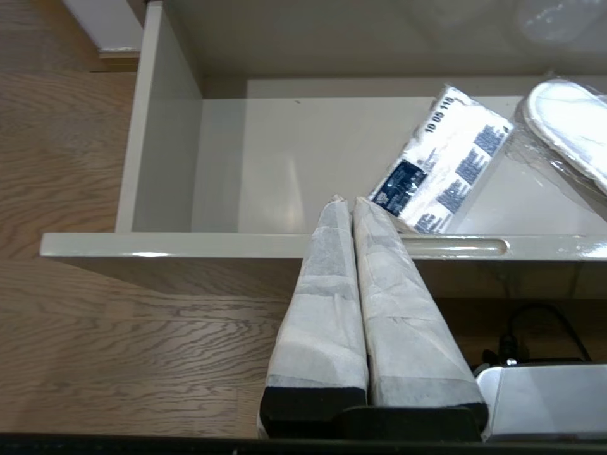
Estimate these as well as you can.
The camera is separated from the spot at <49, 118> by 1035 millimetres.
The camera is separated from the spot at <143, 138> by 380 millimetres.
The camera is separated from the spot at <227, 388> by 814 millimetres.
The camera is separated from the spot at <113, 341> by 857 millimetres.
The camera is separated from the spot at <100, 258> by 305 millimetres.
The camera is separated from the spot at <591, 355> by 785 millimetres.
